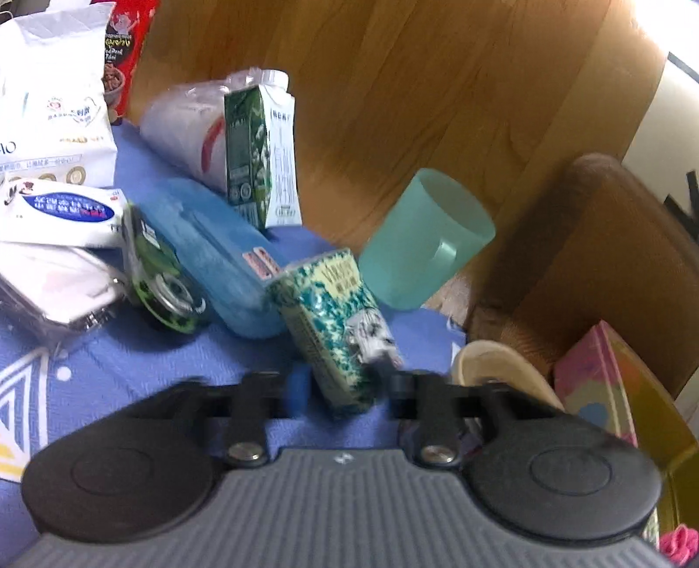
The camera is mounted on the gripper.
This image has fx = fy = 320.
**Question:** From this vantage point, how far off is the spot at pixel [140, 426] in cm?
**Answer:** 5.9

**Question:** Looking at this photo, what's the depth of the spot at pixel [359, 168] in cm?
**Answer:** 35.3

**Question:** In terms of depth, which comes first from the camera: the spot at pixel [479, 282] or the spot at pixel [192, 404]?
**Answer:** spot at pixel [192, 404]

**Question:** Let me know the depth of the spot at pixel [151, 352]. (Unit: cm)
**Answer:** 13.2

